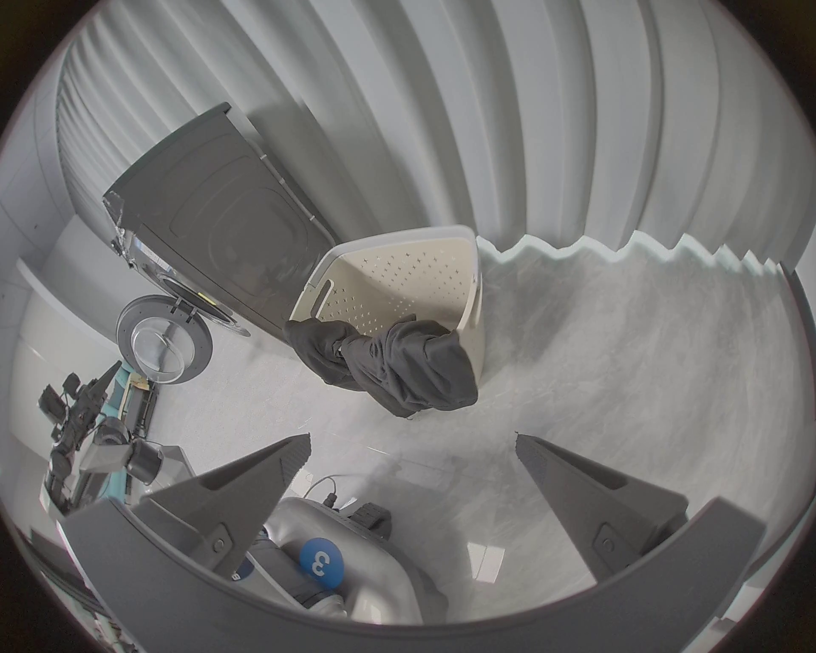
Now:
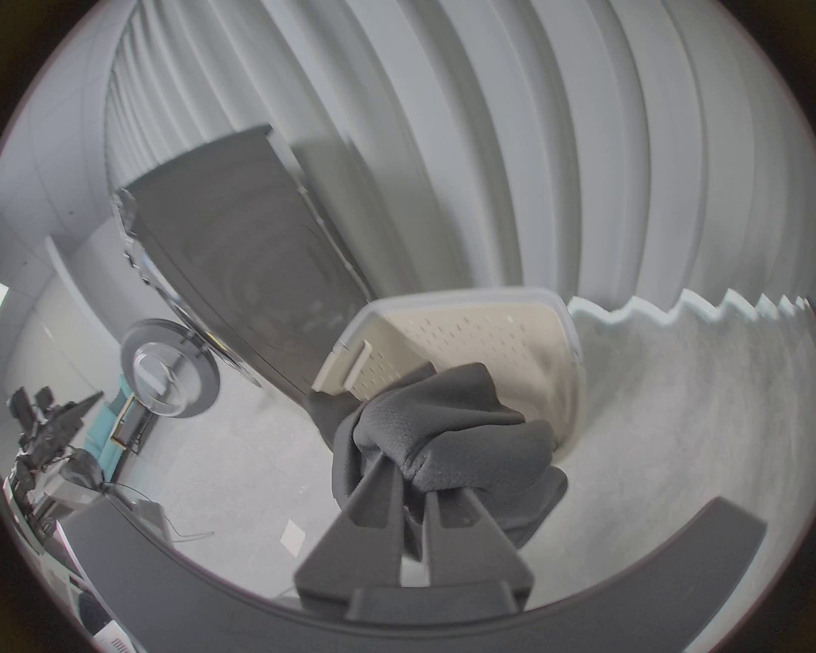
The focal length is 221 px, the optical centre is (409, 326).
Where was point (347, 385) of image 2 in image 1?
[316, 315]
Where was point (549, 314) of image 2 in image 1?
[467, 245]
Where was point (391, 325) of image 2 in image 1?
[349, 265]
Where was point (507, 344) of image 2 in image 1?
[444, 273]
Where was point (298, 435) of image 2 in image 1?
[287, 374]
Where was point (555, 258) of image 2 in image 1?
[497, 198]
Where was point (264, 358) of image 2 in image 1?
[249, 305]
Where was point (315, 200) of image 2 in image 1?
[275, 161]
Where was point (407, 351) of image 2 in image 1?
[365, 285]
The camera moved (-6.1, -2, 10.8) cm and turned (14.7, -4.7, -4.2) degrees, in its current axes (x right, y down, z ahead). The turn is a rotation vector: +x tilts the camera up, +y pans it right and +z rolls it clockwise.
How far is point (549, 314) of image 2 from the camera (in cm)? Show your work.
Same point in image 1: (467, 245)
Lens distortion: too large to triangulate
Depth by eye ~ 29.8 cm
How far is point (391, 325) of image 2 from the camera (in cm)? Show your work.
Same point in image 1: (349, 265)
Lens distortion: small
Without the rotation = (349, 265) rotated by (-14.7, 4.7, 4.2) degrees = (372, 320)
Disparity in x = 372 - 391 = -19 px
Pixels from centre = 372 - 409 = -37 px
Depth = (focal length * move right - pixels from centre * move ahead) / disparity = (221 * (-6.1) - (-37) * 10.8) / (-19) = (-1348.1 - (-399.6)) / (-19) = -948.5 / (-19) = 49.9 cm
